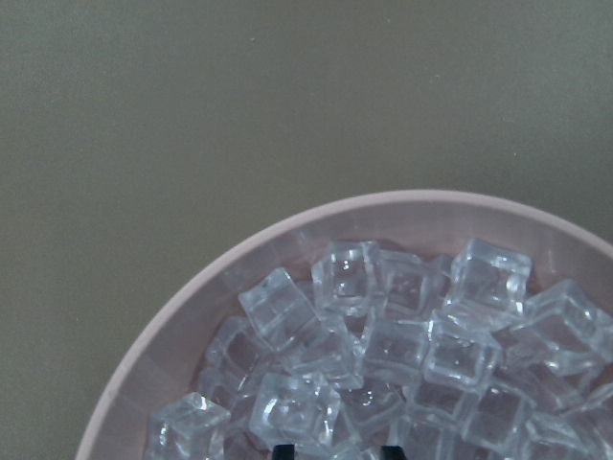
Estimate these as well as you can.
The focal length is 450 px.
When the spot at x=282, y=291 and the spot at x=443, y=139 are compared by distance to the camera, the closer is the spot at x=282, y=291.
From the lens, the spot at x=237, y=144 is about 233 millimetres away.
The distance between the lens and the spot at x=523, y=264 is 157 millimetres.
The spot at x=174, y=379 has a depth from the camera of 150 millimetres.
